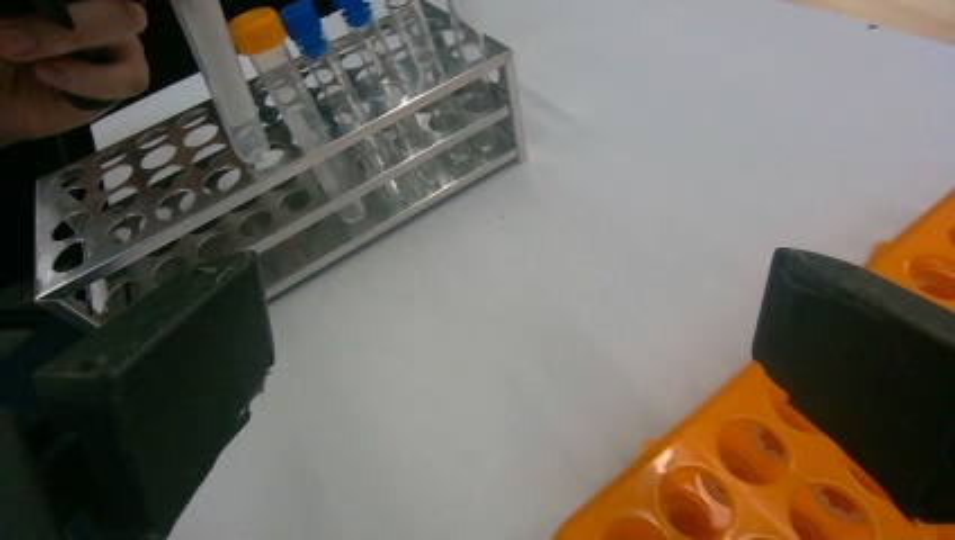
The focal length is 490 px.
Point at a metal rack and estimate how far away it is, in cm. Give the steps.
Pixel: (161, 205)
Opposite edges: (36, 290), (515, 75)
Size in the image = √((515 − 36)² + (290 − 75)²) = 525 px
Real size ≈ 24.1 cm
Distance = focal length × real size ÷ size in the image = 490 × 24.1 ÷ 525 = 22.5 cm
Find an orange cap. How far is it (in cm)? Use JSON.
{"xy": [257, 28], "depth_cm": 19.3}
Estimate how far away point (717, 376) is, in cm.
20.0
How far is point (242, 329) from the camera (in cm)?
7.1
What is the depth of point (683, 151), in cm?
28.5
